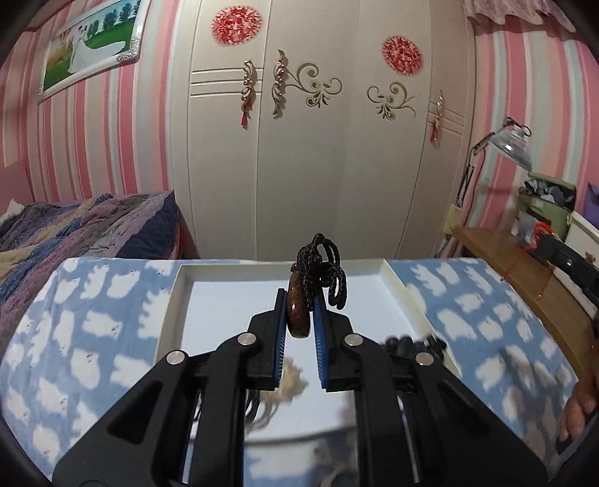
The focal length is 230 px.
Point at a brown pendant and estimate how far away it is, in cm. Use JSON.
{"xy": [298, 315], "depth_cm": 10.4}
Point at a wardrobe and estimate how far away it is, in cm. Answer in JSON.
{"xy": [341, 90], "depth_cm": 84.3}
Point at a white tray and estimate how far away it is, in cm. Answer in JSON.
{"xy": [213, 305], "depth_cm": 29.5}
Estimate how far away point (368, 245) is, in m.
1.247
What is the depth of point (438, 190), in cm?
113.0
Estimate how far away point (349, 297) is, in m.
0.338
